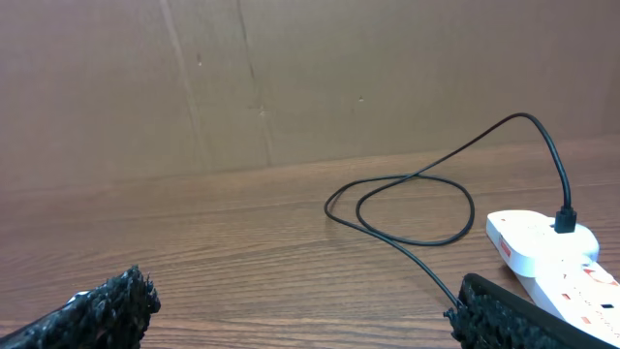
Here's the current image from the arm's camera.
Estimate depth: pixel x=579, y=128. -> around 56.1 centimeters
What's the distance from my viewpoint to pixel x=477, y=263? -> around 33.5 centimeters
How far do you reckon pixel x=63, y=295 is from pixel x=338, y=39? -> around 55.5 centimeters
